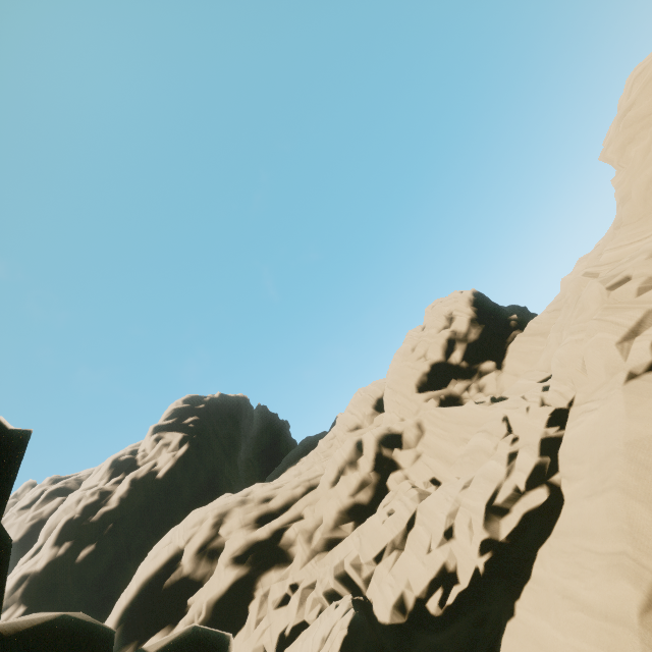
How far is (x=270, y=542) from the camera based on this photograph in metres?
22.7

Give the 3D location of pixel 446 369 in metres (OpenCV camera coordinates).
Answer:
(10.09, 3.62, 27.23)

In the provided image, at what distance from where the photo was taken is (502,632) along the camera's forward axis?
1216 cm

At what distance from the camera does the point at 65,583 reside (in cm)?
3512

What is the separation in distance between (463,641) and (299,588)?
9021mm

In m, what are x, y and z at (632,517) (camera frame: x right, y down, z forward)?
(7.95, 4.96, 8.47)

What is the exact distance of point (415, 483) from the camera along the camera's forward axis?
19922mm

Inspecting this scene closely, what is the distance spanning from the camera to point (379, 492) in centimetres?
2209

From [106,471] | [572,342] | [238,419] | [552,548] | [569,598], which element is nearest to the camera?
[569,598]

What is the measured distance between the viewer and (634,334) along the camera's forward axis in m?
11.6

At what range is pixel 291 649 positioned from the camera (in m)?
16.1

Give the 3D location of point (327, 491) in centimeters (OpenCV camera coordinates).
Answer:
(11, 1235, 2433)

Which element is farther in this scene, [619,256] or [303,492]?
[303,492]

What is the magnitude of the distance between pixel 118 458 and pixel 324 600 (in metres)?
44.3

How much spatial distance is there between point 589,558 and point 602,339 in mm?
7284

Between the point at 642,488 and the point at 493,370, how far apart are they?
1738cm

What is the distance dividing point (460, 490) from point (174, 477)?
40.3m

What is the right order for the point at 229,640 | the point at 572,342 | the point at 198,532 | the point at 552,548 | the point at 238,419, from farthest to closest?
the point at 238,419
the point at 198,532
the point at 572,342
the point at 552,548
the point at 229,640

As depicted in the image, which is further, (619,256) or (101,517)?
(101,517)

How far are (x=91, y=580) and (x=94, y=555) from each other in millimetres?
2406

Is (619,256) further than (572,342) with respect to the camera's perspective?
Yes

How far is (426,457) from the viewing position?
20734 millimetres

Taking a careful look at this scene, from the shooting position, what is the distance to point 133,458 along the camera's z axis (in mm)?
48594
